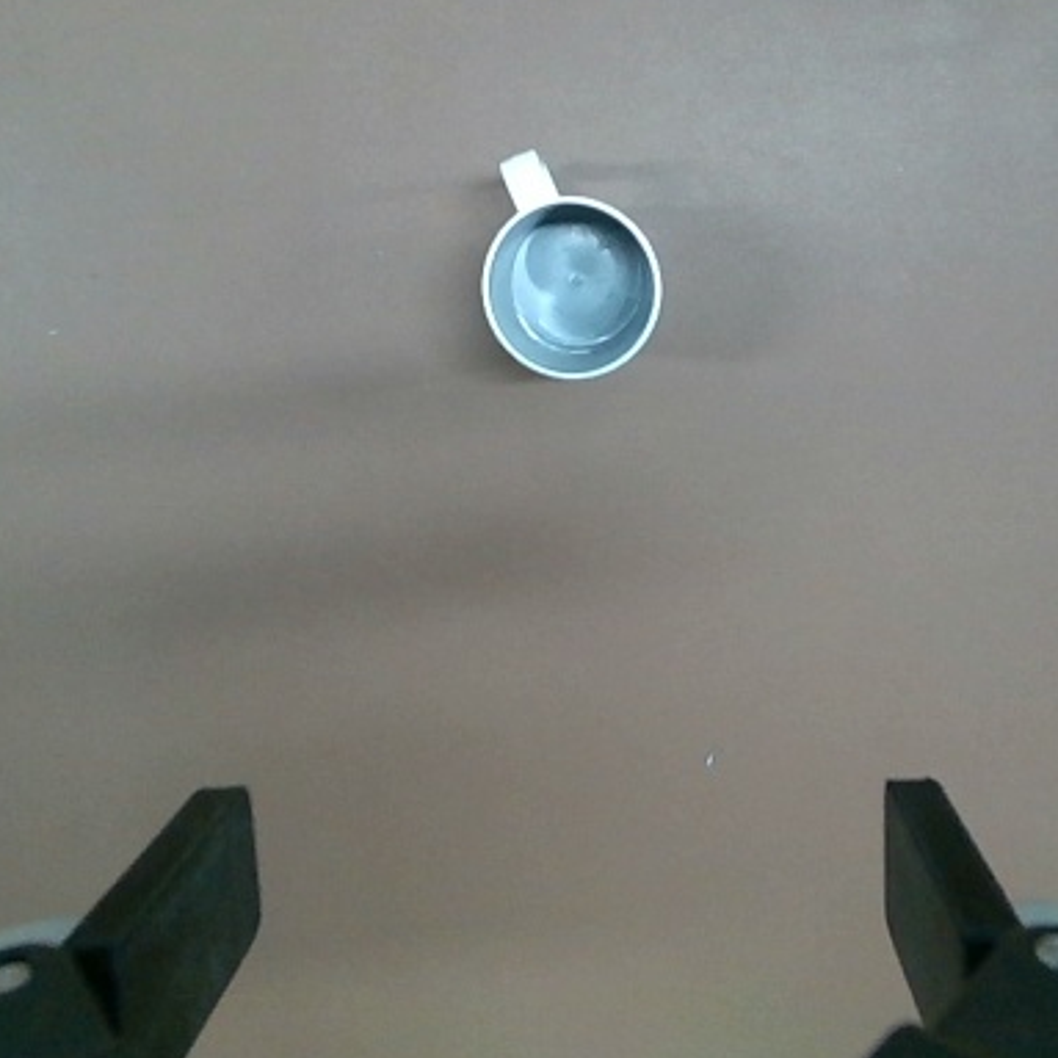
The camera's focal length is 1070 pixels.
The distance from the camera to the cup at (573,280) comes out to fifty-seven centimetres.
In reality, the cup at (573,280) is nine centimetres wide.
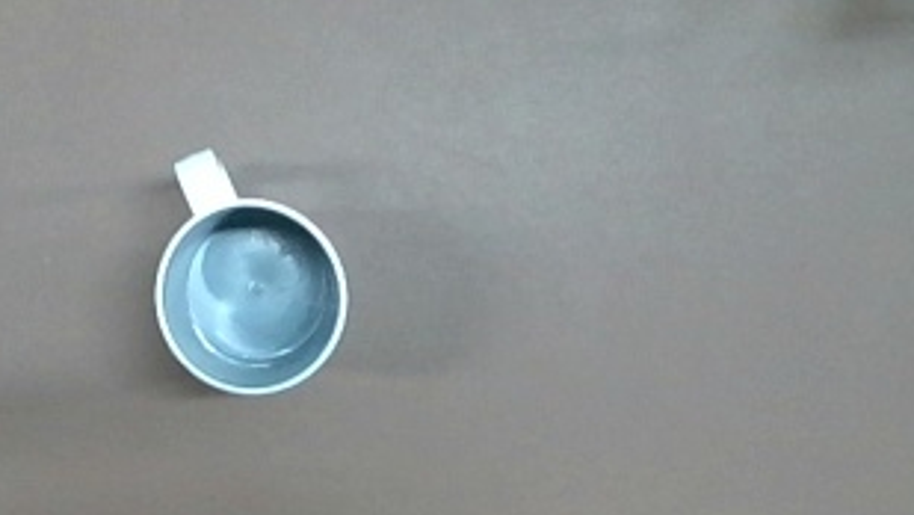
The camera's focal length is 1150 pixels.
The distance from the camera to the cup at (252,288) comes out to fifty-seven centimetres.
